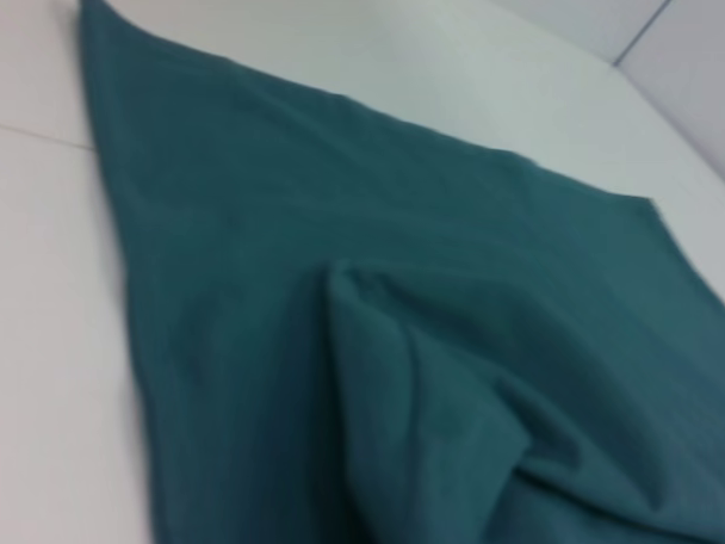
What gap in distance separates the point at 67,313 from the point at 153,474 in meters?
0.068

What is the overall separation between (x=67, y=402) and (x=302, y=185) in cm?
19.8

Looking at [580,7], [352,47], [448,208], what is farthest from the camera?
[580,7]

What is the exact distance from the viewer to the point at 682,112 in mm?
1080

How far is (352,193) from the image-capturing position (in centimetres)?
41.9

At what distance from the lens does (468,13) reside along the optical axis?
89.2 cm

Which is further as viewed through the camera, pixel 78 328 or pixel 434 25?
pixel 434 25

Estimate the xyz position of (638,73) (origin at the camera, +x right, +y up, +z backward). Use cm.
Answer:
(42.4, 30.6, -113.7)

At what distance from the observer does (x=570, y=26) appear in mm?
1084

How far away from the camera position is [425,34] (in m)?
0.739

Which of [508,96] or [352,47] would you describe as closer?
[352,47]

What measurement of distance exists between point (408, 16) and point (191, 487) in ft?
2.057

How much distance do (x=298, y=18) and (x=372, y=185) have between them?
0.212 metres

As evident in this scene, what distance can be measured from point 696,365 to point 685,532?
176 millimetres

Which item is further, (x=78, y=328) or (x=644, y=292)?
(x=644, y=292)

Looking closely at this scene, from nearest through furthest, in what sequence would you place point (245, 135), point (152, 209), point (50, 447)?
point (50, 447) → point (152, 209) → point (245, 135)

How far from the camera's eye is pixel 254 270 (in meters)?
0.323

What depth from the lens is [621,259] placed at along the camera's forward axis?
22.51 inches

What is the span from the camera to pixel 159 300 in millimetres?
279

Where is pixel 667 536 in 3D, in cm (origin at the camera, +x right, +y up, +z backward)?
(14.2, -12.4, -34.5)

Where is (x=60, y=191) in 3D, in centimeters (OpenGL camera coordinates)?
(-12.3, 3.3, -29.6)

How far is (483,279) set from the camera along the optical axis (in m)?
0.429

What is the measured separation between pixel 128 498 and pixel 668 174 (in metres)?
0.786
